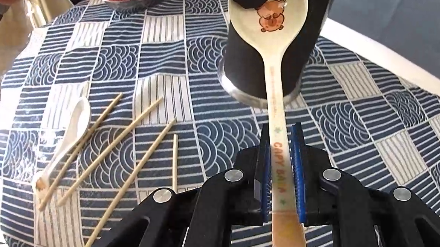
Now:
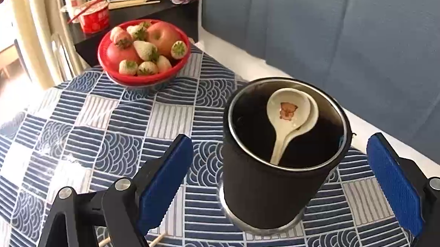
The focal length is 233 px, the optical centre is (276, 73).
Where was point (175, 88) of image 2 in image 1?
[164, 3]
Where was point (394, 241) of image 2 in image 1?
[387, 114]
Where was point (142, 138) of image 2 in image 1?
[138, 44]
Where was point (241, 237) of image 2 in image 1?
[249, 112]
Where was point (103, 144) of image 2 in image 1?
[98, 58]
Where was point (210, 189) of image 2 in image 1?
[211, 74]
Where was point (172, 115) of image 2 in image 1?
[164, 23]
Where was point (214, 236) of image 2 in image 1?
[223, 114]
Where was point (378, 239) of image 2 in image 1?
[372, 111]
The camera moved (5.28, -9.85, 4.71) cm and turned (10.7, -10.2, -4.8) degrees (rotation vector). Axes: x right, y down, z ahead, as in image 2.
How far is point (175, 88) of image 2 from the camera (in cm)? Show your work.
Same point in image 1: (164, 3)
Lens distortion: too large to triangulate
Estimated depth ≈ 40.4 cm
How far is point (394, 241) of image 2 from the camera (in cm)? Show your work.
Same point in image 1: (387, 114)
Lens distortion: too large to triangulate
Estimated depth ≈ 23.2 cm
